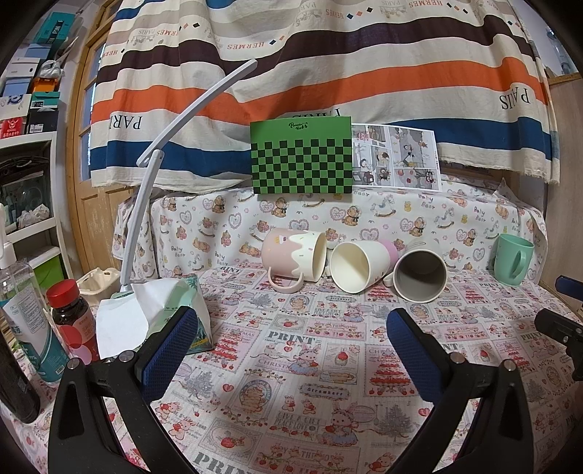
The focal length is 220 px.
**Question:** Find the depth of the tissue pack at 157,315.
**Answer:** 17.2 centimeters

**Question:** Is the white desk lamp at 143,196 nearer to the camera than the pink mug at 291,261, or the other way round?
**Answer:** the white desk lamp

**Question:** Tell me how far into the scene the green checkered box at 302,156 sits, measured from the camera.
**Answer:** 35.3 centimeters

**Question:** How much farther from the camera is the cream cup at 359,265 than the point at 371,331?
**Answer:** 10.8 centimeters

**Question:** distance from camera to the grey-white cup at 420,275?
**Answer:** 35.7 centimeters

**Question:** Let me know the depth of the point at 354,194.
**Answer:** 37.9 centimeters

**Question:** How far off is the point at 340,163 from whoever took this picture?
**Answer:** 34.5 centimeters

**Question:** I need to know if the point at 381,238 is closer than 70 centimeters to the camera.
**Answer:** yes

